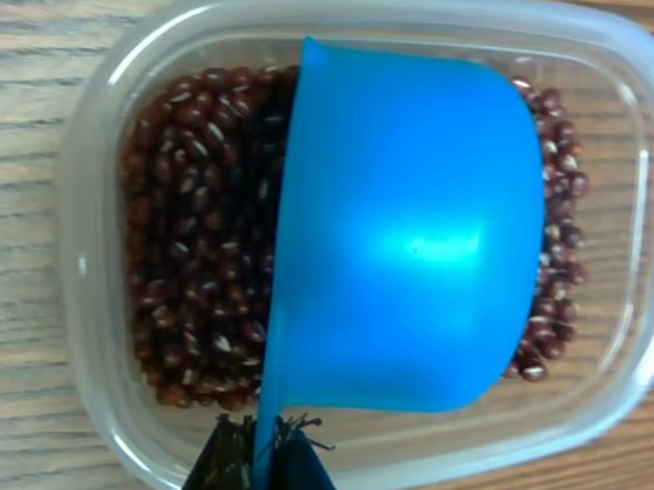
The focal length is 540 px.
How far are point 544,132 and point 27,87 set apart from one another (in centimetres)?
15.6

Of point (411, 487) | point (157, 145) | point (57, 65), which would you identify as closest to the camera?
point (157, 145)

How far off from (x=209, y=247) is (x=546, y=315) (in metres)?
0.107

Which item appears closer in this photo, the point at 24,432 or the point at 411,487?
the point at 24,432

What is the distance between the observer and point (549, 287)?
6.86 inches

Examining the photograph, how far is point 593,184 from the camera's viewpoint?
237 millimetres

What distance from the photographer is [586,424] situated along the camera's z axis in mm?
159

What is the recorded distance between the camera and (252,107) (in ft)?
0.451

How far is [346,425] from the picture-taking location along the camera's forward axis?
8.20 inches

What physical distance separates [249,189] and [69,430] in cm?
11.0

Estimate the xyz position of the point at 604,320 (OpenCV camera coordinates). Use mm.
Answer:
(123, 34, 253)

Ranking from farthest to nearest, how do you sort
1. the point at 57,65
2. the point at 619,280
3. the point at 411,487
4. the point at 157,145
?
the point at 619,280 > the point at 411,487 > the point at 57,65 > the point at 157,145

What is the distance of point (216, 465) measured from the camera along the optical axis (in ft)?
0.238

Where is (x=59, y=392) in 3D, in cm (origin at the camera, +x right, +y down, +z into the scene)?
(-8.9, 4.9, 17.1)

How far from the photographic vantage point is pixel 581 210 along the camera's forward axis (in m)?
0.238

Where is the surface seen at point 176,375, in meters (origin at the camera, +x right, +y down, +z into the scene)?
(-0.039, 0.034, 0.137)

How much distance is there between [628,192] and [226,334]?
0.194 m

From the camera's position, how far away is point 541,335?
17.3 centimetres

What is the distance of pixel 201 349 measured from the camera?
137mm

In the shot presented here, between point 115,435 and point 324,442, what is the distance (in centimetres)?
11.3

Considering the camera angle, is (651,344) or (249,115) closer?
(249,115)

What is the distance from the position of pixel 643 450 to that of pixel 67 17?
1.020 ft
